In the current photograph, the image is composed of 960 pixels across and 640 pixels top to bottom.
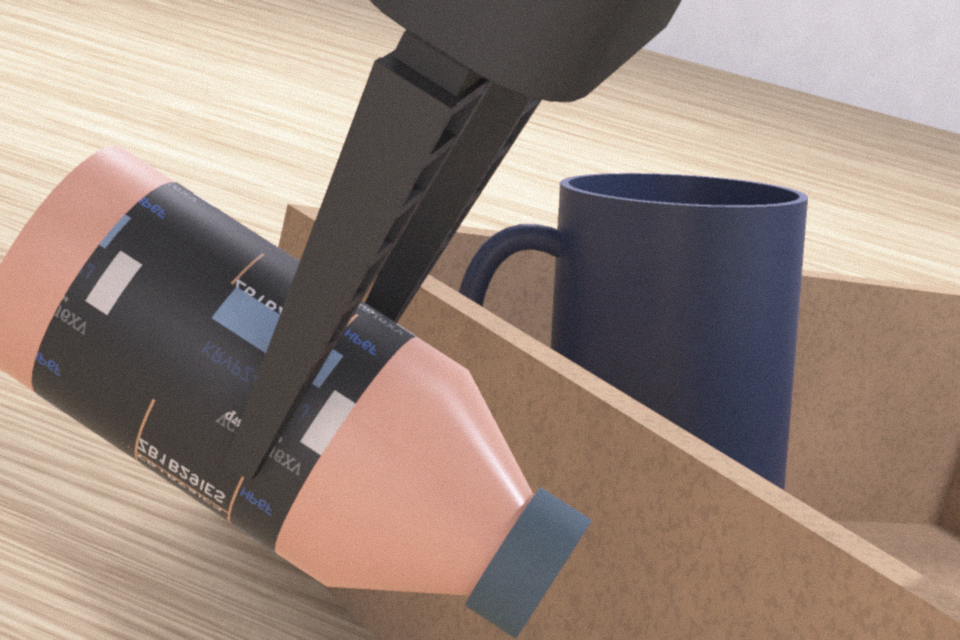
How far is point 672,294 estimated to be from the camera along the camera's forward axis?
696 mm

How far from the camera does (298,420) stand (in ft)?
1.33

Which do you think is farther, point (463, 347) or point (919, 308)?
point (919, 308)

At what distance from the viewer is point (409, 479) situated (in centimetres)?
40.6

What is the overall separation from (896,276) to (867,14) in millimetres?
2000

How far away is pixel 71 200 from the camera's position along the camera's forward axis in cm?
41.6

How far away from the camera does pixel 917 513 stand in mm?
989

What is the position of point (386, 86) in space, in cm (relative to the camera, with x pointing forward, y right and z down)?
(34.5, -1.6, -4.0)

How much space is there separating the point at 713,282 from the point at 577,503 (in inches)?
5.01

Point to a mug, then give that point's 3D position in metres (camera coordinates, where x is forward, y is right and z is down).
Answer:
(677, 299), at (0.696, 0.068, -0.007)

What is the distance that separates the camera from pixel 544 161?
6.487ft

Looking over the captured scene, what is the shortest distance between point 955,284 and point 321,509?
1494mm

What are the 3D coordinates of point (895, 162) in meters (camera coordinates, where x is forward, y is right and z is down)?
(2.827, 0.585, -0.222)

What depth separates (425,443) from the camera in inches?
16.05

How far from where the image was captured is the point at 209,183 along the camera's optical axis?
1445mm

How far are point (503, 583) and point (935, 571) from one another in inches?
21.59

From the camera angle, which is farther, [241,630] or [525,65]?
[241,630]
